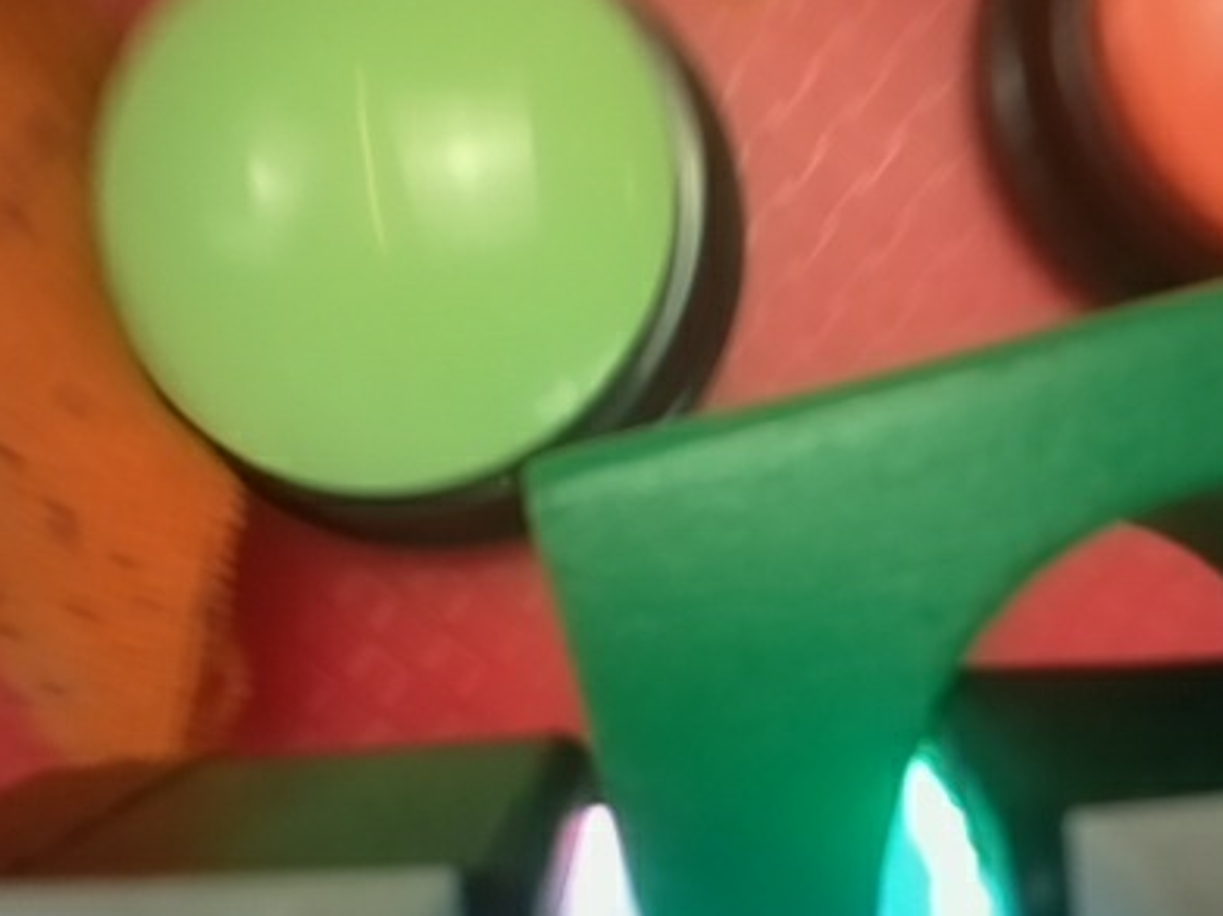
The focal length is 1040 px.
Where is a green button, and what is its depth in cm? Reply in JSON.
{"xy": [386, 186], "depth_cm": 11.6}
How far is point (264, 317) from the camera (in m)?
0.12
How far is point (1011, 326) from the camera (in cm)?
15.4
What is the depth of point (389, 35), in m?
0.12
